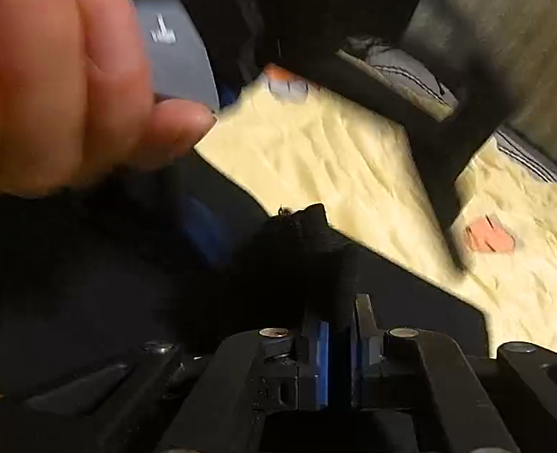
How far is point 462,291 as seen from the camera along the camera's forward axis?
33.4 centimetres

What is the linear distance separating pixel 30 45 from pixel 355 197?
0.945 ft

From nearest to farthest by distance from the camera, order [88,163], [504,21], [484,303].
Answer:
[88,163] < [484,303] < [504,21]

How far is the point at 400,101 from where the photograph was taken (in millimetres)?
150

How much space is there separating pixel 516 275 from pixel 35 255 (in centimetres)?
37.4

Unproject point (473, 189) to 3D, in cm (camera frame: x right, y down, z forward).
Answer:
(20.6, -3.8, 53.7)

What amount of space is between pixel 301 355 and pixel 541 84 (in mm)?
1394

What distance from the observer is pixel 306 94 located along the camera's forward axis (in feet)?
1.53

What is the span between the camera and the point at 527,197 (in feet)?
2.23

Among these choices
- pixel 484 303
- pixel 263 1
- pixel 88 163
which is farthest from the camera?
pixel 484 303

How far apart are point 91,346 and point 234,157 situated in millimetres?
174

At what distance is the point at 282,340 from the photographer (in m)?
0.10

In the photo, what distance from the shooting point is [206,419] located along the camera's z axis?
6.9cm

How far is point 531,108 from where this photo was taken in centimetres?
128.2

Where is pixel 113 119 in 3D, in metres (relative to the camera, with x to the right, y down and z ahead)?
(-0.036, -0.022, 0.109)

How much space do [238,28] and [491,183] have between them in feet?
1.75

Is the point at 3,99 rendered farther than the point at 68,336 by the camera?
No

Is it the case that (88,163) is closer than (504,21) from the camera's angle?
Yes

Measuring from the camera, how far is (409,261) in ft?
1.08

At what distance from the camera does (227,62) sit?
0.15 meters

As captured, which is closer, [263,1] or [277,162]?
[263,1]

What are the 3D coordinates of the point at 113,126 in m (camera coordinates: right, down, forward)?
(-0.036, -0.021, 0.110)

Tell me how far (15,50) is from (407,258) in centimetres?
28.0
